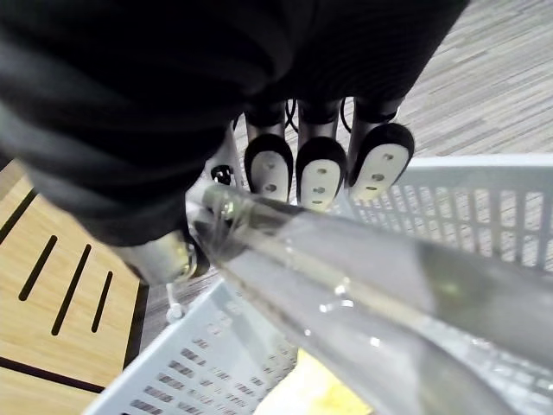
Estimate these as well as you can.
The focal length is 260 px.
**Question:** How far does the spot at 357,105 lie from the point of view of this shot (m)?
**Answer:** approximately 0.100 metres

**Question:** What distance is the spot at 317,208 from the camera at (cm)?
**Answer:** approximately 12.9 centimetres

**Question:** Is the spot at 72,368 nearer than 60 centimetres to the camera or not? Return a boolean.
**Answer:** false

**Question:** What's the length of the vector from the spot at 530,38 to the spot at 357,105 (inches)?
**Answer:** approximately 65.5 inches

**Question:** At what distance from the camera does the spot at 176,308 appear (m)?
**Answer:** approximately 0.227 metres

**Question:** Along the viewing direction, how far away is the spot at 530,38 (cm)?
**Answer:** approximately 109.5 centimetres

